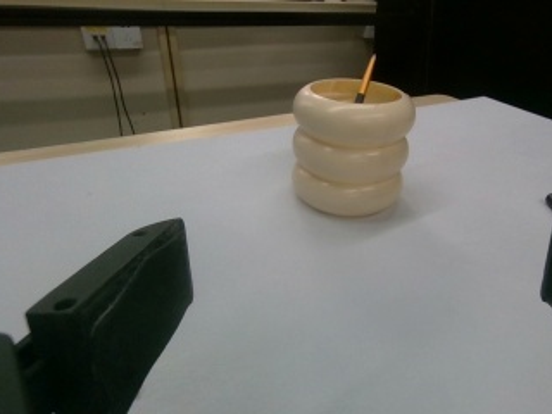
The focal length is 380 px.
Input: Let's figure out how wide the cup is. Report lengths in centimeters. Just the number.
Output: 9.5
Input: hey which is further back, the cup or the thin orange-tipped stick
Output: thin orange-tipped stick
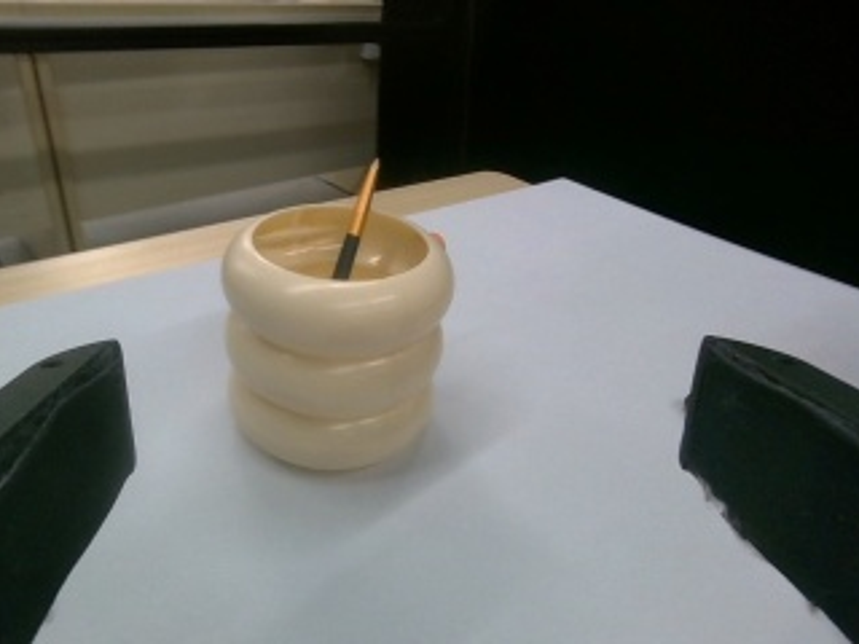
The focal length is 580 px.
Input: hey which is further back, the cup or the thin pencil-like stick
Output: thin pencil-like stick
